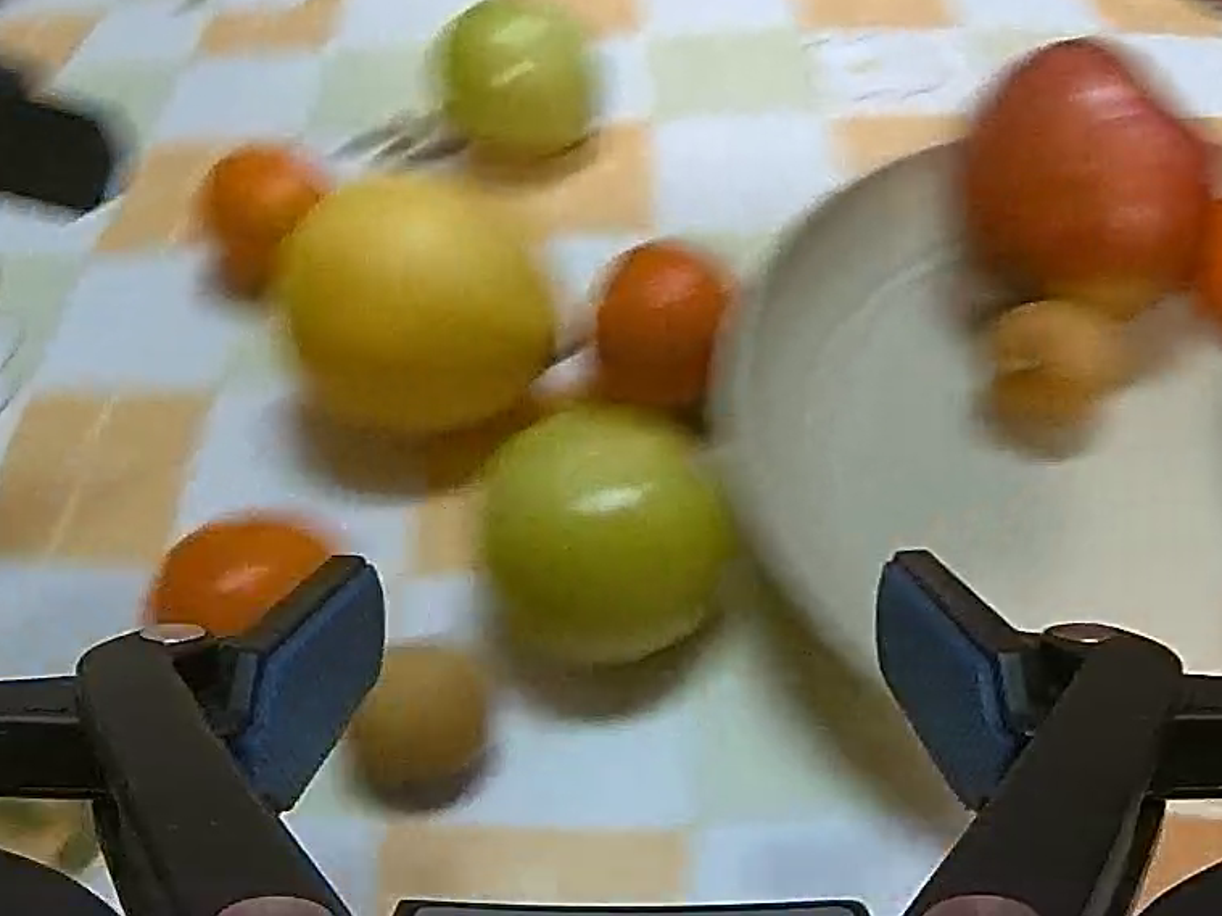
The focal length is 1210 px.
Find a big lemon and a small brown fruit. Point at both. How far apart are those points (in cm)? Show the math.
Big lemon: at (411, 303), depth ≈ 23.8 cm
Small brown fruit: at (419, 713), depth ≈ 19.4 cm
Difference across the image ≈ 7.0 cm
Depth difference = 23.8 - 19.4 = 4.4 cm
Total distance = √(difference across the image² + depth difference²) = √(7.0² + 4.4²) = 8.3 cm
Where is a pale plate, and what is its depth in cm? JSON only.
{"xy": [847, 390], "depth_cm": 26.2}
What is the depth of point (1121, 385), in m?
0.259
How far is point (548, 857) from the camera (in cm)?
19.1
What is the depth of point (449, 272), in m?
0.241
